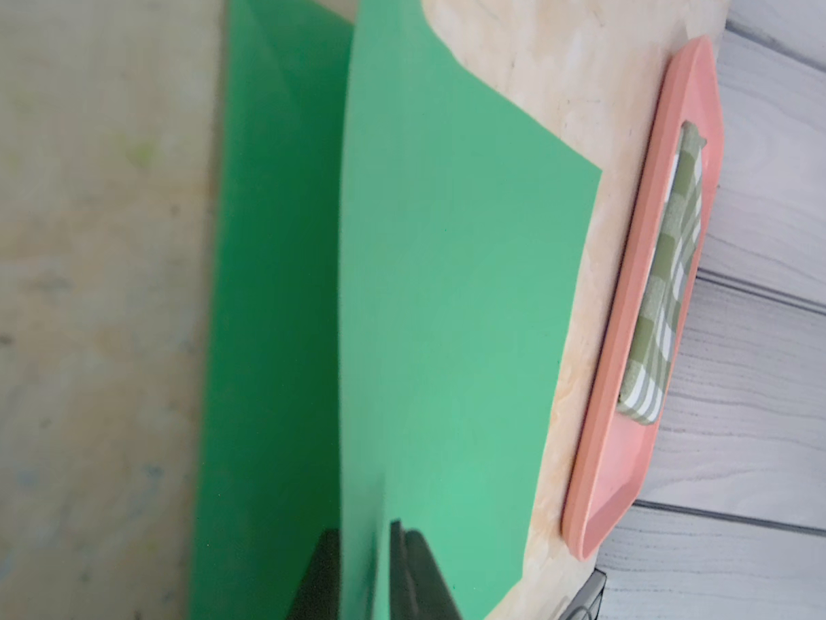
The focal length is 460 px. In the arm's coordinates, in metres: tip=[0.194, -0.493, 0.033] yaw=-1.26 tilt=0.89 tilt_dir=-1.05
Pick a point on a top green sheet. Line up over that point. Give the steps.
Top green sheet: pixel (468, 199)
Spot straight below the gripper: (322, 512)
Error right in the picture ≈ 0.052 m
Error up in the picture ≈ 0.059 m
Picture right, in the arm's axes = (cos(yaw), sin(yaw)) = (cos(-1.26), sin(-1.26)) = (0.306, -0.952)
Picture up, in the arm's axes = (-sin(yaw), cos(yaw)) = (0.952, 0.306)
Move = error right × picture right + error up × picture up = 0.052 × (0.306, -0.952) + 0.059 × (0.952, 0.306) = (0.072, -0.031) m
New position = tip + move = (0.194, -0.493) + (0.072, -0.031) = (0.266, -0.524) m
Distance to move = √(0.072² + (-0.031)²) = 0.078 m
Lined up to begin with (within 0.02 m)? 0.078 ≥ 0.02, so no
